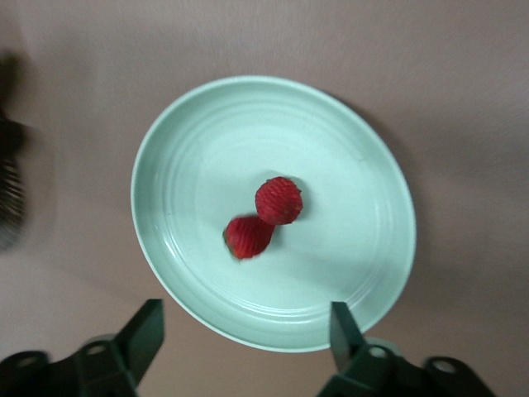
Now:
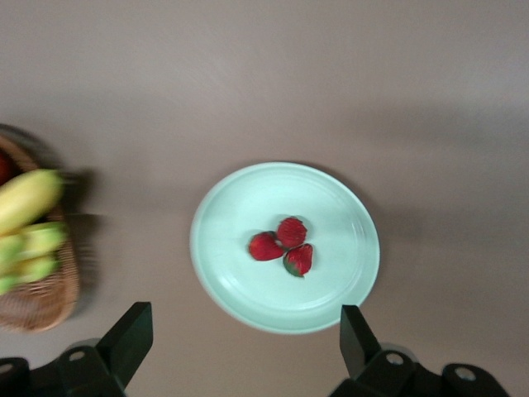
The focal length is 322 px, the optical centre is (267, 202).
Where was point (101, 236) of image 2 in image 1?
[28, 156]
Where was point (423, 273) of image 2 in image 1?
[473, 307]
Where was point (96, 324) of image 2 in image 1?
[22, 269]
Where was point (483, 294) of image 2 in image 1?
out of view
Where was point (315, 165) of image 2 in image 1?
[338, 97]
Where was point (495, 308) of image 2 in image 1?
out of view
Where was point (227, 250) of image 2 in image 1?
[184, 208]
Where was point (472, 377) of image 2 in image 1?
on the gripper
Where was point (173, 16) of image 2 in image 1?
out of view
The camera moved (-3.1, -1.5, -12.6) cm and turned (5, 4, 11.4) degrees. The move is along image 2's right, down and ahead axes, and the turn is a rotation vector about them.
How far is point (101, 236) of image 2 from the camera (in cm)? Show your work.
Same point in image 1: (28, 156)
Lens distortion: small
With the camera's turn undone = (28, 156) rotated by (-5, -4, -11.4) degrees = (-10, 235)
Disparity in x = -10 − 101 = -111 px
Pixels from centre = -10 − 267 = -277 px
Depth = (focal length × move right − pixels from centre × move ahead) ÷ disparity = (322 × (-3.1) − (-277) × (-12.6)) ÷ (-111) = (-998.2 − 3490.2) ÷ (-111) = -4488.4 ÷ (-111) = 40.4 cm
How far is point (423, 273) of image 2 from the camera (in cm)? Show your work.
Same point in image 1: (473, 307)
Lens distortion: small
With the camera's turn undone = (473, 307) rotated by (-5, -4, -11.4) degrees = (466, 293)
Disparity in x = 466 − 423 = 43 px
Pixels from centre = 466 − 267 = 199 px
Depth = (focal length × move right − pixels from centre × move ahead) ÷ disparity = (322 × (-3.1) − 199 × (-12.6)) ÷ 43 = (-998.2 − (-2507.4)) ÷ 43 = 1509.2 ÷ 43 = 35.1 cm
